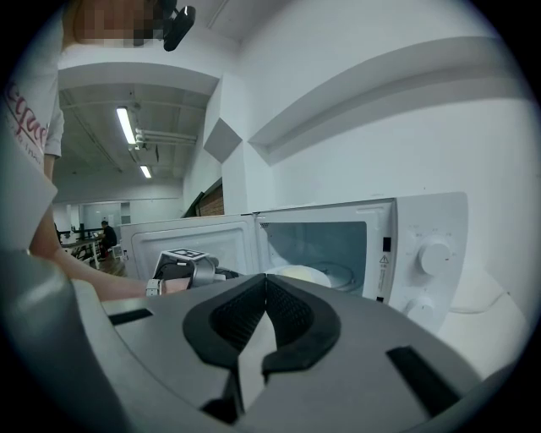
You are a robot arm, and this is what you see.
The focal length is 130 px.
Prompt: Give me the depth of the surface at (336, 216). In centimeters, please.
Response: 21.0 centimeters

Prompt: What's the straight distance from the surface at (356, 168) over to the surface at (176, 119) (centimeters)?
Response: 342.3 centimeters

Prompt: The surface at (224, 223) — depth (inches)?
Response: 12.9 inches

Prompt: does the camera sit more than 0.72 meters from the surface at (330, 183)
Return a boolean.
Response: false

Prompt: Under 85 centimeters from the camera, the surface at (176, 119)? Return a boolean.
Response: false

